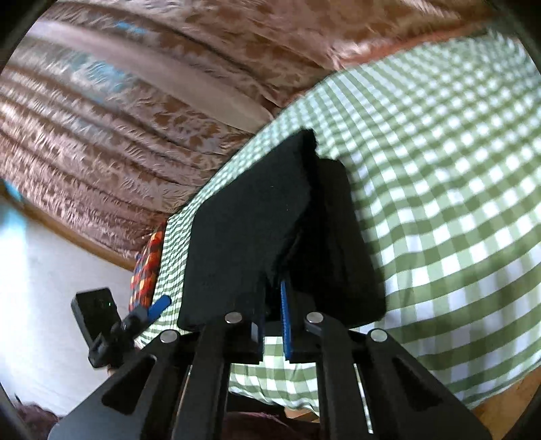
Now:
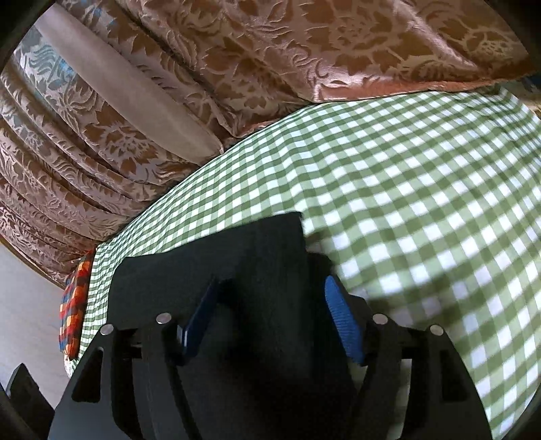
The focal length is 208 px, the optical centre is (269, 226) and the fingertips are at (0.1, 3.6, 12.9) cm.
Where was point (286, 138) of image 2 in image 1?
[318, 102]
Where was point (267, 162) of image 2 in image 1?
[307, 121]
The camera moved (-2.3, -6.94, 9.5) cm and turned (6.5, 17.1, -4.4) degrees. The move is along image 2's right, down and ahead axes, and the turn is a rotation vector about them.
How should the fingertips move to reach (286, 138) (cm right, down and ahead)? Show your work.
Match in image 1: (318, 102)
Lens distortion: too large to triangulate
Estimated depth ≈ 31.3 cm
Right of the camera ≈ 2.7 cm
Down from the camera ≈ -14.1 cm
From the fingertips = (right, down, depth) - fingertips = (2.7, -14.1, 31.3) - (0.1, 3.6, 12.9) = (2.6, -17.7, 18.4) cm
Would the fingertips close on that exact spot? no
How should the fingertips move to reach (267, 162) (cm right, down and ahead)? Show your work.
Match in image 1: (307, 121)
Lens distortion: too large to triangulate
Estimated depth ≈ 30.8 cm
Right of the camera ≈ -0.4 cm
Down from the camera ≈ -9.9 cm
From the fingertips = (right, down, depth) - fingertips = (-0.4, -9.9, 30.8) - (0.1, 3.6, 12.9) = (-0.5, -13.5, 17.9) cm
Would the fingertips close on that exact spot? no
